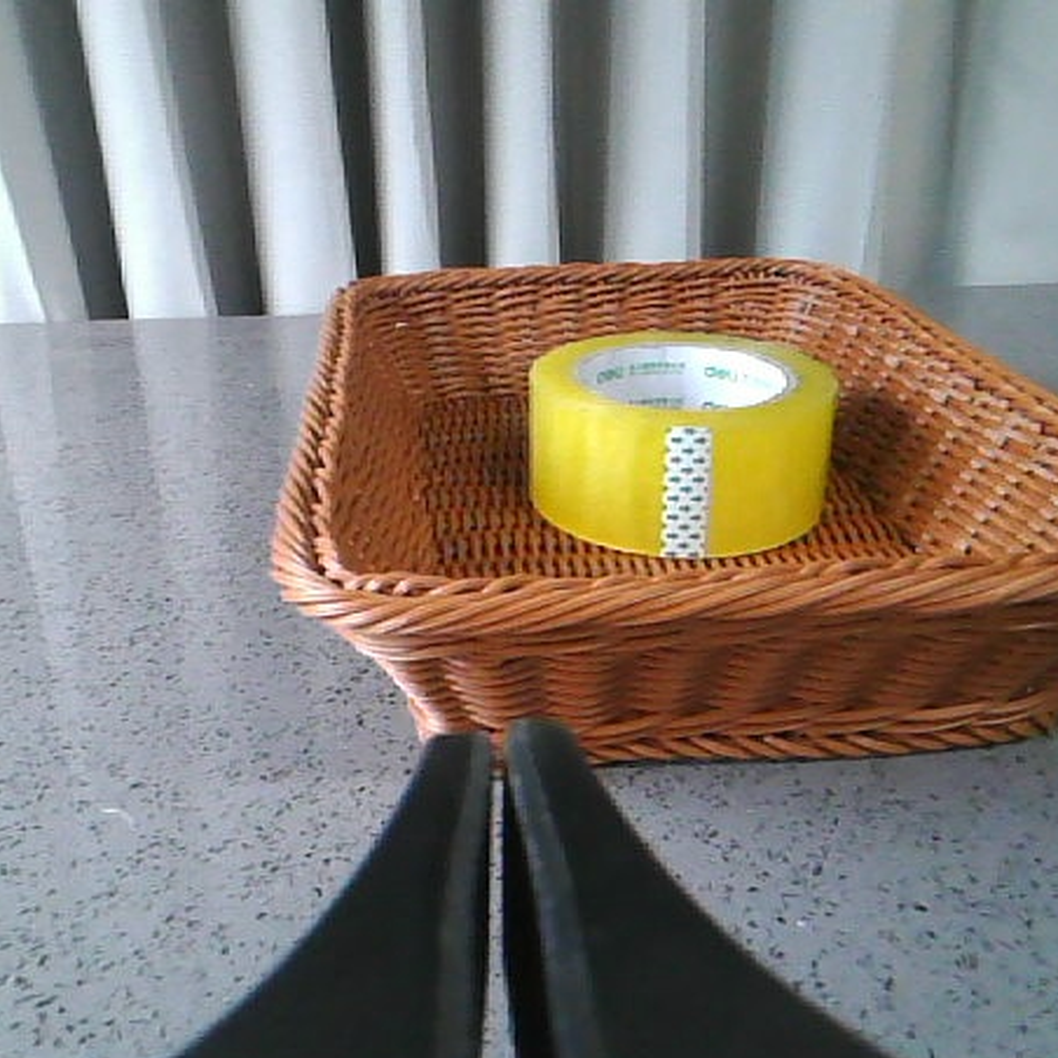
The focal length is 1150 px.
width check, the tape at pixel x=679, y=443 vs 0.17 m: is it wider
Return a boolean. False
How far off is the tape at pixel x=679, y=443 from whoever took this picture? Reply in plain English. The tape at pixel x=679, y=443 lies at roughly 37.3 cm from the camera.
